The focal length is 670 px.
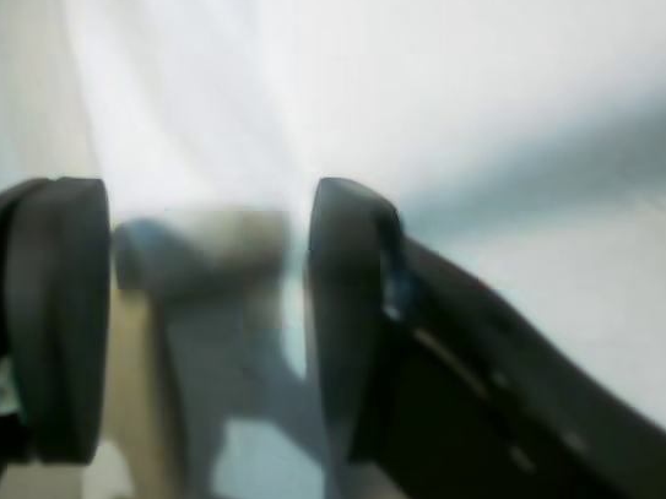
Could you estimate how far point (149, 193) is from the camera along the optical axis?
0.478ft

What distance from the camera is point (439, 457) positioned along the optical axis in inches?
3.13

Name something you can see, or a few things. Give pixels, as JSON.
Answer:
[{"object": "white t-shirt", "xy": [439, 3]}]

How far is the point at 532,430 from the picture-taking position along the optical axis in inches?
2.56

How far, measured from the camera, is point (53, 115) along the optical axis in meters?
0.15

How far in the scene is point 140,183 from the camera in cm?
14.6

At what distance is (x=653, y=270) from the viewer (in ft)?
0.48

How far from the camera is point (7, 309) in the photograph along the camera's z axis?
0.251 feet
